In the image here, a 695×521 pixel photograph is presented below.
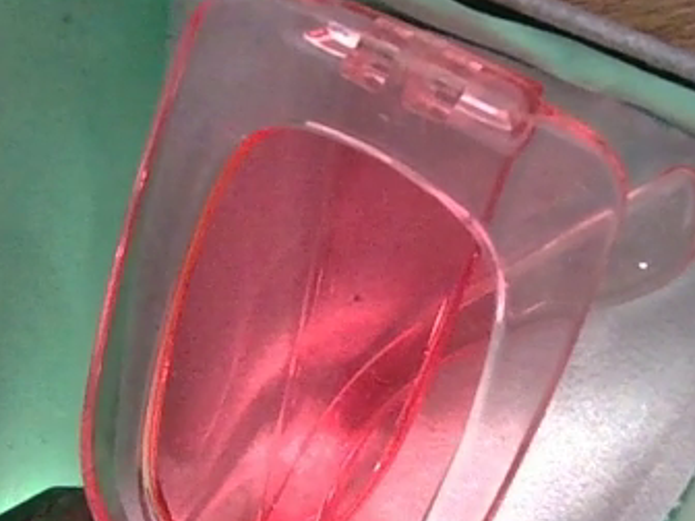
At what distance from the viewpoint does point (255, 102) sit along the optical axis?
0.274 ft

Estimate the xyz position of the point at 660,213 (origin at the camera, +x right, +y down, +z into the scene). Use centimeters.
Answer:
(3.4, -0.5, 8.3)

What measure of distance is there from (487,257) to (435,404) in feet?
0.056

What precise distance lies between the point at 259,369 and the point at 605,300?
3.9 cm

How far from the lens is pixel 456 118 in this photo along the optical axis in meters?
0.077

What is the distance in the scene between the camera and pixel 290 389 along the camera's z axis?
0.091 metres

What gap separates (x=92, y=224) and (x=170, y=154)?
0.060ft

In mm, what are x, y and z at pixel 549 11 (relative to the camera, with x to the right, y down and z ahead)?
(23, -28, 88)

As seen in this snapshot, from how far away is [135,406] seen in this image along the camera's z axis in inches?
3.70

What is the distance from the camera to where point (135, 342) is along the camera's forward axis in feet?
0.303

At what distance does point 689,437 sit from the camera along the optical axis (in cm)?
8.9

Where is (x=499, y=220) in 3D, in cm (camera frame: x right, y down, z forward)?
(1.5, -0.4, 8.0)

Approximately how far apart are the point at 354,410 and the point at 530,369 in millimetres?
20

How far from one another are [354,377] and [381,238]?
0.016 metres

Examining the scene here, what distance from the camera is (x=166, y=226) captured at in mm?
89

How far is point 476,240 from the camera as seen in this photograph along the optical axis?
0.265 feet

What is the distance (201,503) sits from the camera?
95mm
